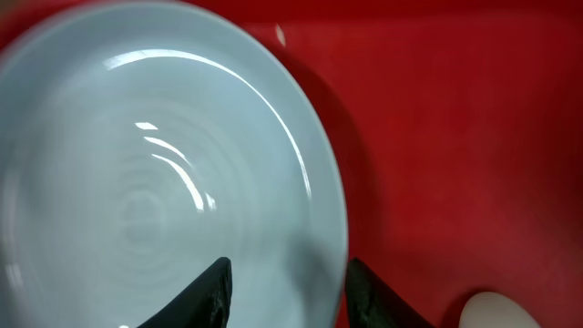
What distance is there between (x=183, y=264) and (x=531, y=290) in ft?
0.465

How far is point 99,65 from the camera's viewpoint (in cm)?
14.4

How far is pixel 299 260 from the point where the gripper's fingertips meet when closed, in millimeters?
29

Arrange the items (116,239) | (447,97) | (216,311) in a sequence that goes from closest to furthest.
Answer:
1. (216,311)
2. (447,97)
3. (116,239)

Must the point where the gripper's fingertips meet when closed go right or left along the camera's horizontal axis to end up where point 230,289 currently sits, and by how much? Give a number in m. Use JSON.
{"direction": "left", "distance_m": 0.019}

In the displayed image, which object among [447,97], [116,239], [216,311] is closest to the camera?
[216,311]

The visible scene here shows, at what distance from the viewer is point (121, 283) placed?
0.140 m

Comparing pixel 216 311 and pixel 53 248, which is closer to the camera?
pixel 216 311

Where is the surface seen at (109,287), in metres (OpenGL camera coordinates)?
(-0.086, -0.060, -0.141)

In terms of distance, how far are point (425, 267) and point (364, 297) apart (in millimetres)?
58

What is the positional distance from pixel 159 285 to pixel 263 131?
3.39 inches

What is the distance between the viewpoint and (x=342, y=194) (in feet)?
0.381

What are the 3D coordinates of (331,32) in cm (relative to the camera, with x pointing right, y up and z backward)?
(1.9, 5.7, -12.9)

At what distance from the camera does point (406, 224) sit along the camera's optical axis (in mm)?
119

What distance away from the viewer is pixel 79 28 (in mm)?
135

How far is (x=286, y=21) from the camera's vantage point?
132 mm

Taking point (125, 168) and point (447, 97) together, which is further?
point (125, 168)

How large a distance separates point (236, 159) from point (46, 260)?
11.2 centimetres

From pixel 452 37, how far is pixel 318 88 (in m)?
0.058

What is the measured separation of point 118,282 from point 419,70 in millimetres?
167

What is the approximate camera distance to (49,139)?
0.150 m

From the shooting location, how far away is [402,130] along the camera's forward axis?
122 millimetres

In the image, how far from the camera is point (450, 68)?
0.120 metres

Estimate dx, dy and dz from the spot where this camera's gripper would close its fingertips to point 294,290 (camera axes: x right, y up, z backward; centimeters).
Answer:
(0.3, -1.8, -2.7)

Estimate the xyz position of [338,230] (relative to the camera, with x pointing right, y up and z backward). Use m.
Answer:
(0.019, -0.027, -0.116)

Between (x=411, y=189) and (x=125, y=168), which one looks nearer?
(x=411, y=189)

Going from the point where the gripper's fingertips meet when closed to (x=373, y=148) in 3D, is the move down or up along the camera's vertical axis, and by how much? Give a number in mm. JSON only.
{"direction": "up", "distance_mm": 41}
